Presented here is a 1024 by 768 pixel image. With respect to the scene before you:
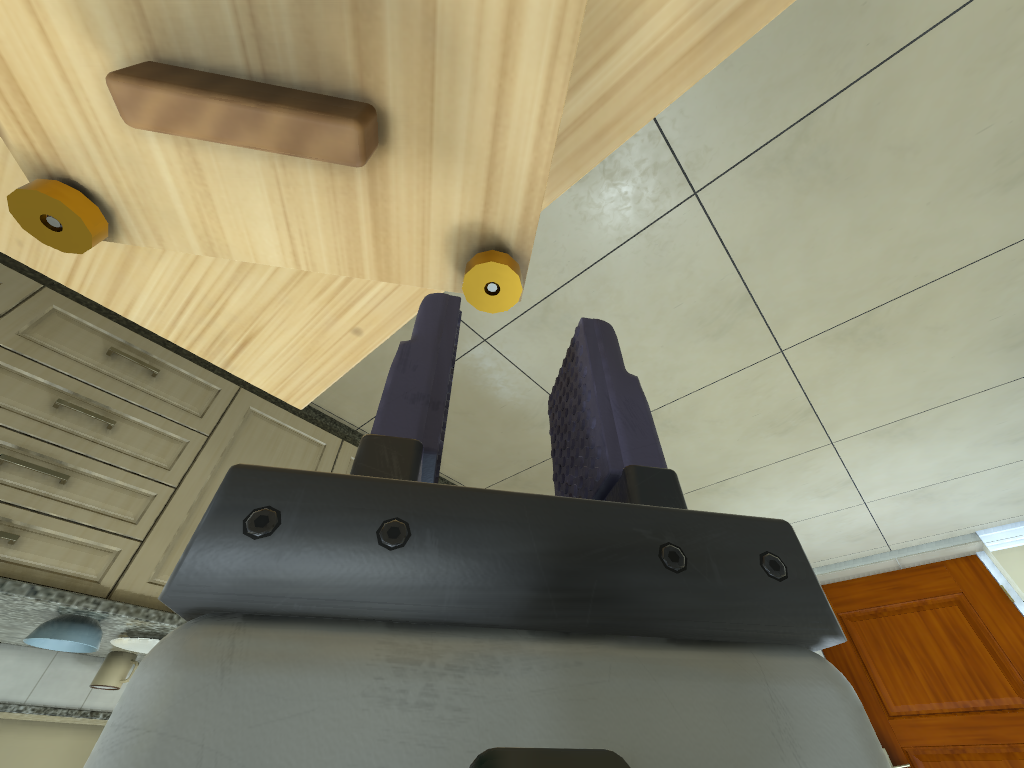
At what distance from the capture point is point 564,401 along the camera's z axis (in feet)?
0.409

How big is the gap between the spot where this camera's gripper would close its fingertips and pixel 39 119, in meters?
0.177

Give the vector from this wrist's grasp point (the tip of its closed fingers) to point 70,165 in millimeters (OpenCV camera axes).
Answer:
(-159, -70, 20)

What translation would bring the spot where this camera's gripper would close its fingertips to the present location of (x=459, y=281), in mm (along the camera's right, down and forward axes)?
(-23, -36, 53)

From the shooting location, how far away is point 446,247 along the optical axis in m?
0.173

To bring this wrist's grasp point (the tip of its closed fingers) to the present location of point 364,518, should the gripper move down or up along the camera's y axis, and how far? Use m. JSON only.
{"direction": "down", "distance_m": 0.029}

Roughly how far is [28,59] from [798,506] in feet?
10.161

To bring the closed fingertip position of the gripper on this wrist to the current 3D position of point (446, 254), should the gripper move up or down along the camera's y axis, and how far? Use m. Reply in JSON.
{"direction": "up", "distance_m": 0.045}

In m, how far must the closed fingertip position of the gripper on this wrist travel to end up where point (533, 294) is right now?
1.323

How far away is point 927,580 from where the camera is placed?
2.874 m

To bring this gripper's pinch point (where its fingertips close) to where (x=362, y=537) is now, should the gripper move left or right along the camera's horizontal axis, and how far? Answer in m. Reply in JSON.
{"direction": "left", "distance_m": 0.020}

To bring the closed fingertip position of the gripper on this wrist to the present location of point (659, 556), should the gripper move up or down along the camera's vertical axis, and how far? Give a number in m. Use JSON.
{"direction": "down", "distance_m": 0.036}

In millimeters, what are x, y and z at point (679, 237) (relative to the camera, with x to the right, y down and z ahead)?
(509, -445, 1268)

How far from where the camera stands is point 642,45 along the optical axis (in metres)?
0.300

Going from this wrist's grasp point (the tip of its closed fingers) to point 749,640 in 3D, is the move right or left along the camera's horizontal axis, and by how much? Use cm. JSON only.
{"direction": "right", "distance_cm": 3.6}

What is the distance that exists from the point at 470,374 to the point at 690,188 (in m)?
0.993

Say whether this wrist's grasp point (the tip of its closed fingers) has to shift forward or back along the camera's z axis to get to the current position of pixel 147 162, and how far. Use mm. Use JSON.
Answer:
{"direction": "forward", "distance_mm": 19}

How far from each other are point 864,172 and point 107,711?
9.272 feet

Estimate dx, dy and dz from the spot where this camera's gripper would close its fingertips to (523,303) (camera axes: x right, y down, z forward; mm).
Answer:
(41, -270, 1315)

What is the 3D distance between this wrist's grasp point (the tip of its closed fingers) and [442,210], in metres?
0.071
